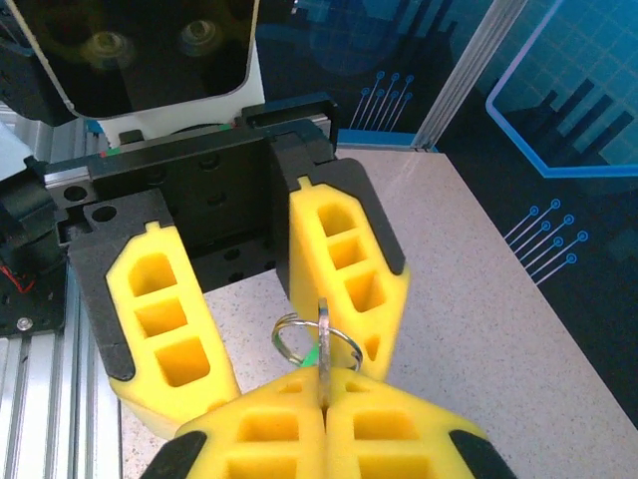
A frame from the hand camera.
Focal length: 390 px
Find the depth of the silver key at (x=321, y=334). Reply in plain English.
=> The silver key at (x=321, y=334) sits about 7.5 cm away.
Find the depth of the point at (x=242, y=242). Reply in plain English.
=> The point at (x=242, y=242) sits about 14.9 cm away.
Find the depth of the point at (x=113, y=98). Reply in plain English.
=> The point at (x=113, y=98) sits about 9.5 cm away.
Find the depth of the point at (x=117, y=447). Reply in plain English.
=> The point at (x=117, y=447) sits about 38.1 cm away.
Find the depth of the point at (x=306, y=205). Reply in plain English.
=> The point at (x=306, y=205) sits about 11.6 cm away.
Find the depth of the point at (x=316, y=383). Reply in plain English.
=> The point at (x=316, y=383) sits about 8.1 cm away.
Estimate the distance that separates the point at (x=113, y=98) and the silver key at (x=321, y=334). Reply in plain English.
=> Around 7.7 cm.
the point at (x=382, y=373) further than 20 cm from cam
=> no
